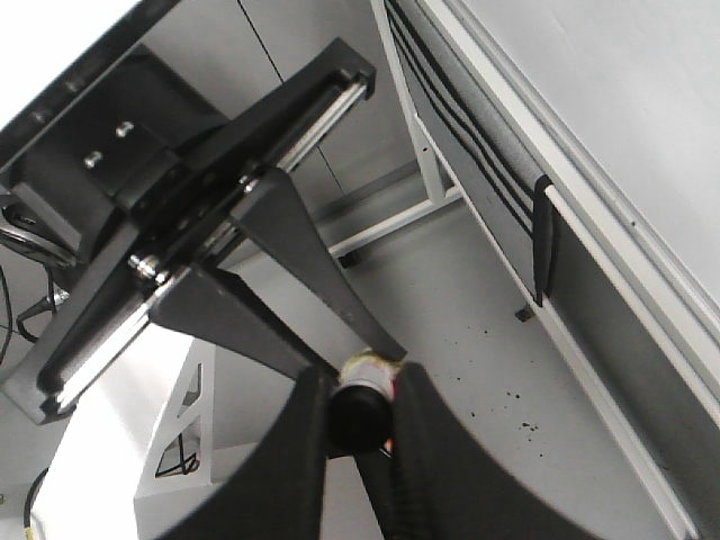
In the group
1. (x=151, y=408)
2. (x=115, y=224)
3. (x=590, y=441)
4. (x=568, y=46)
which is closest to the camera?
(x=115, y=224)

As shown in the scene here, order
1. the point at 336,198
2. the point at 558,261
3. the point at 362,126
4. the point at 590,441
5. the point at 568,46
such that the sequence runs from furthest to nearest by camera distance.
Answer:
the point at 336,198, the point at 362,126, the point at 590,441, the point at 558,261, the point at 568,46

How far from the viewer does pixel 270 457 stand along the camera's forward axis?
0.079 meters

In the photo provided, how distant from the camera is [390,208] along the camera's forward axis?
1.396m

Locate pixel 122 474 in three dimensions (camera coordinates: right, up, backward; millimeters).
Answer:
(-229, -204, -525)

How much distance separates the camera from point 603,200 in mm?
382

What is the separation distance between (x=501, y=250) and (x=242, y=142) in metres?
0.665

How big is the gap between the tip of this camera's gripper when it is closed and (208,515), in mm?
56

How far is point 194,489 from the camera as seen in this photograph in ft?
1.949

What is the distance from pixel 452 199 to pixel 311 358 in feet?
3.778

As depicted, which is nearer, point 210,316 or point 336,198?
point 210,316

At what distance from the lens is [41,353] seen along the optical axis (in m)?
0.169

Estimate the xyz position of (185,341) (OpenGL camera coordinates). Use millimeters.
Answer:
(-167, -77, -514)

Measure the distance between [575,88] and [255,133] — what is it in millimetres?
241

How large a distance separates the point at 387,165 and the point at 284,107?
1174 millimetres

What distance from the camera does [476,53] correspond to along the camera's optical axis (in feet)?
1.636

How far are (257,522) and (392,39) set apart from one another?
831mm

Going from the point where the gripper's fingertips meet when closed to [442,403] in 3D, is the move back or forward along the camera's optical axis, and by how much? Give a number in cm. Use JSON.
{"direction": "back", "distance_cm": 2.3}

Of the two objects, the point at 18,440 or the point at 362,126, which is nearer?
the point at 362,126

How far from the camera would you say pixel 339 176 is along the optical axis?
130.6 cm

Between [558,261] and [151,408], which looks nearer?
[151,408]

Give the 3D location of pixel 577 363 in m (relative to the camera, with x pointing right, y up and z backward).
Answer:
(0.264, -0.131, -0.688)

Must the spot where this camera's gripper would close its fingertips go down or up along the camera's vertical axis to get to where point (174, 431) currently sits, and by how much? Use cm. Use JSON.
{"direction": "down", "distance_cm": 13.7}

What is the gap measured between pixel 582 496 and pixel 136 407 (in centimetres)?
83.0

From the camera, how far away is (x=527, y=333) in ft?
3.862

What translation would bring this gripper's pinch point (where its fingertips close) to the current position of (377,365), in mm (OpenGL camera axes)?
(2, 9, -2)

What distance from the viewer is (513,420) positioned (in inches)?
43.40
